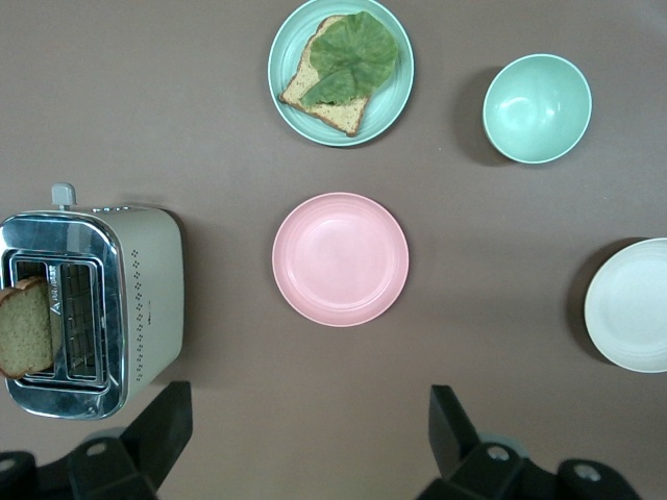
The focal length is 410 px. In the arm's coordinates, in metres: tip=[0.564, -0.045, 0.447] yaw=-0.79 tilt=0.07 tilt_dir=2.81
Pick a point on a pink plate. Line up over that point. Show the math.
Pink plate: at (339, 247)
Going straight down, the gripper lands at: (348, 260)
Error right in the picture ≈ -0.014 m
Error up in the picture ≈ 0.020 m
Picture right, in the arm's axes = (cos(yaw), sin(yaw)) = (cos(-0.79), sin(-0.79)) = (0.704, -0.710)
Picture up, in the arm's axes = (-sin(yaw), cos(yaw)) = (0.710, 0.704)
Move = error right · picture right + error up · picture up = -0.014 · (0.704, -0.710) + 0.020 · (0.710, 0.704) = (0.004, 0.024) m
Target = tip + move = (0.564, -0.045) + (0.004, 0.024) = (0.568, -0.021) m
Length of the move = √(0.004² + 0.024²) = 0.024 m
Already lined up (within 0.02 m)? 0.024 ≥ 0.02, so no
